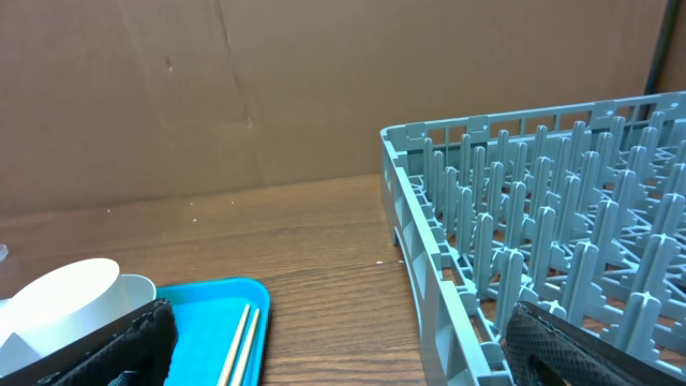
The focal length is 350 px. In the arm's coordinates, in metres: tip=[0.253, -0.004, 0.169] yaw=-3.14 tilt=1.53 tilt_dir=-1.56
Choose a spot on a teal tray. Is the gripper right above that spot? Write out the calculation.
Teal tray: pixel (208, 301)
Where the gripper would land: below the image
Error right in the image ≈ -0.169 m
Error up in the image ≈ 0.211 m
Image right, in the arm's axes = (cos(yaw), sin(yaw)) = (cos(-3.14), sin(-3.14)) = (-1.000, -0.002)
Image up, in the arm's axes = (-sin(yaw), cos(yaw)) = (0.002, -1.000)
Move = error right × image right + error up × image up = -0.169 × (-1.000, -0.002) + 0.211 × (0.002, -1.000) = (0.169, -0.211) m
Goal = tip + move = (0.253, -0.004) + (0.169, -0.211) = (0.422, -0.215) m
Length of the move = √(0.169² + (-0.211)²) = 0.270 m
Lined up (within 0.02 m)? 0.270 ≥ 0.02, so no
